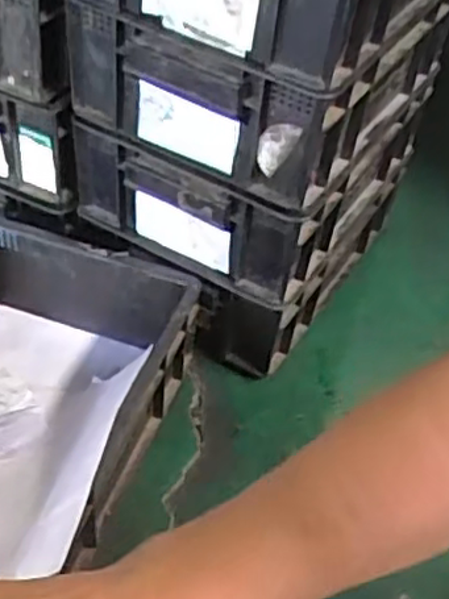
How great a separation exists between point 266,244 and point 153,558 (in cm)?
47.1

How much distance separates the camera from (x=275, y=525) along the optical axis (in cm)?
27.8

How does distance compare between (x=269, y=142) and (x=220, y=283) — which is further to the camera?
(x=220, y=283)

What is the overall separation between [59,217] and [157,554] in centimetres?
61.2

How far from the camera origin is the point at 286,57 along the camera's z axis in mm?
611

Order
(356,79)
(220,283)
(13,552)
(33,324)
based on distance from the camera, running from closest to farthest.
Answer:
(13,552)
(356,79)
(220,283)
(33,324)

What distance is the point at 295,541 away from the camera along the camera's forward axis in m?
0.273

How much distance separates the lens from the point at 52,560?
51.6 cm

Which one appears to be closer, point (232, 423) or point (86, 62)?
point (86, 62)

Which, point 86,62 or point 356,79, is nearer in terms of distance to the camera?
point 356,79

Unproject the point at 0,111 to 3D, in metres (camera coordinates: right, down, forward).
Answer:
(-0.211, -0.177, 0.756)

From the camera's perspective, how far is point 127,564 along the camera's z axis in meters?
0.270

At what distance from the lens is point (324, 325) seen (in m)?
0.888

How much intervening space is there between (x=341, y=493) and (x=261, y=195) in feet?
1.386

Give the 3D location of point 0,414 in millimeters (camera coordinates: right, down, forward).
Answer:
(-213, 109, 752)

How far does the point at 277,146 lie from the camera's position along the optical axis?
642mm

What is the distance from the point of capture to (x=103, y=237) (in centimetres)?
83.1

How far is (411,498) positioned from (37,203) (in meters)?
0.621

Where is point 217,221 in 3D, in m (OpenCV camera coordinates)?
(-0.006, -0.069, 0.714)

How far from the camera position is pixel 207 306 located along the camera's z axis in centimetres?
78.7

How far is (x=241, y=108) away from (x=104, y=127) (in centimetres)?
16.0

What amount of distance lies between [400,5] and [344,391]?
0.381 metres

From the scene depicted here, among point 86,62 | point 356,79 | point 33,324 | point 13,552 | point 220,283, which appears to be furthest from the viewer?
point 33,324
